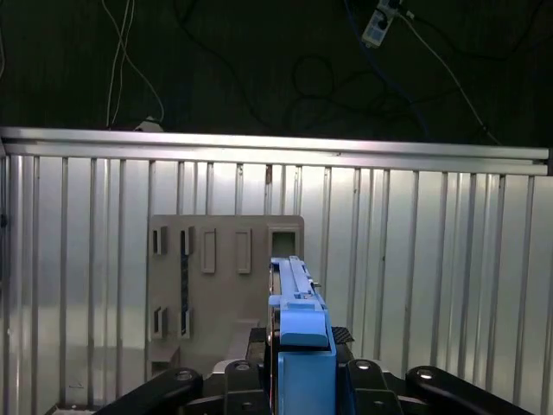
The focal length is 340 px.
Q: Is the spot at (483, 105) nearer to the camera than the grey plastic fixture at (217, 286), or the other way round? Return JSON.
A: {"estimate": "grey plastic fixture at (217, 286)"}
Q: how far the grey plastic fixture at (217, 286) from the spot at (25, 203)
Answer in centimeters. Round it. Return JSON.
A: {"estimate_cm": 29}
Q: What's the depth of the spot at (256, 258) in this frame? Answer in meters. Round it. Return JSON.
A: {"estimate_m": 0.46}
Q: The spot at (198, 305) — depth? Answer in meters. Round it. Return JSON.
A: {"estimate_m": 0.46}
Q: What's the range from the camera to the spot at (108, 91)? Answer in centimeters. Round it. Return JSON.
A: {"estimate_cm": 129}
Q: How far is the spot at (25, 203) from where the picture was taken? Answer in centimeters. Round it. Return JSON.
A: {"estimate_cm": 46}
